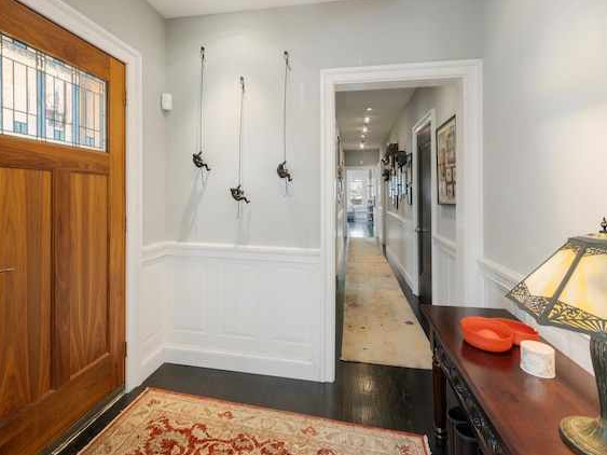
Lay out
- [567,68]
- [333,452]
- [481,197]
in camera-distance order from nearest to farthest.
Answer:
[567,68] < [333,452] < [481,197]

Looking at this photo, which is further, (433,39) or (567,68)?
(433,39)

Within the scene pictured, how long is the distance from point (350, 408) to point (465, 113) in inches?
82.1

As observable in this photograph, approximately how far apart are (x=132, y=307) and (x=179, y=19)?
2220 mm

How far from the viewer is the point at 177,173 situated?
2.58 meters

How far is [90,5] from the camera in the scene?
6.06 feet

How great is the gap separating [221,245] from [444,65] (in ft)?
6.68

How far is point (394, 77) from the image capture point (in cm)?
228

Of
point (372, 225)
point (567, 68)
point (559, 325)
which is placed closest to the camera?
point (559, 325)

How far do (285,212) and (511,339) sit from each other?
1.59 m

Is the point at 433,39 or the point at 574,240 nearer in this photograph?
the point at 574,240

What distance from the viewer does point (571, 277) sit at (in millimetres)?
824

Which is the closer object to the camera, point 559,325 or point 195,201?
point 559,325

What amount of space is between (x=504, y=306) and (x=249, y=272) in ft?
5.57

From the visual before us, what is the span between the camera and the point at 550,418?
918 millimetres

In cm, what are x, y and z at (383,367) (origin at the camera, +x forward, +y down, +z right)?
(259, 110, 62)

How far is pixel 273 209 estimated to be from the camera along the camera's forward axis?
2465mm

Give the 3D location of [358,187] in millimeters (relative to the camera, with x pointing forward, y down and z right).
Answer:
(17841, -2198, 2960)

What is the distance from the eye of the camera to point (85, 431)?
1.83 meters

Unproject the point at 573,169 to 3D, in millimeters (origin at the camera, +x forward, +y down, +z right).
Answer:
(1319, -228, 1060)

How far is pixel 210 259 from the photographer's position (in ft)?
8.38

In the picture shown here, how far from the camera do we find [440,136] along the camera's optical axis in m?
3.31

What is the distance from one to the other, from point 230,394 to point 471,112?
99.0 inches
